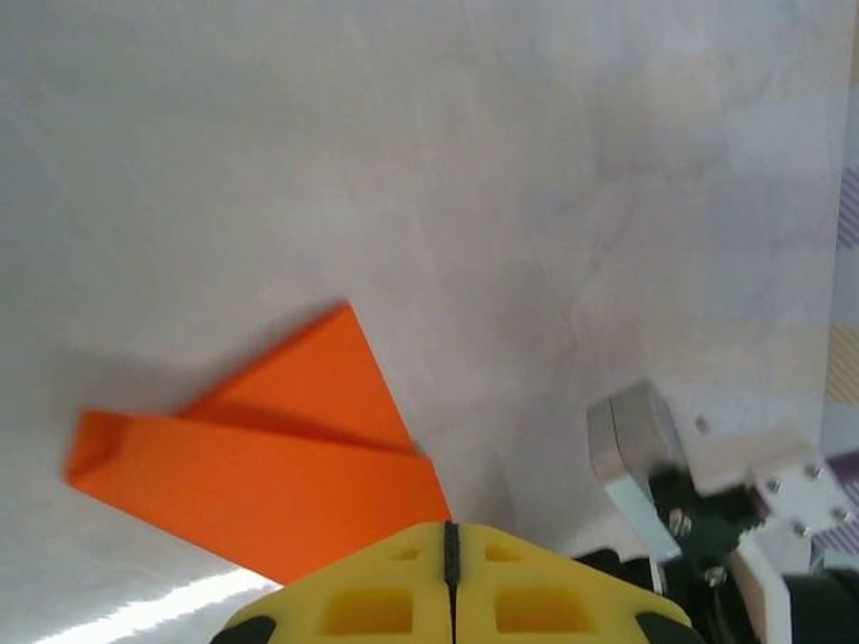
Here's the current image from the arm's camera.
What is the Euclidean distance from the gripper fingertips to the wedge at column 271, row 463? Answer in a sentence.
The wedge at column 271, row 463 is located 6.9 cm from the end effector's fingertips.

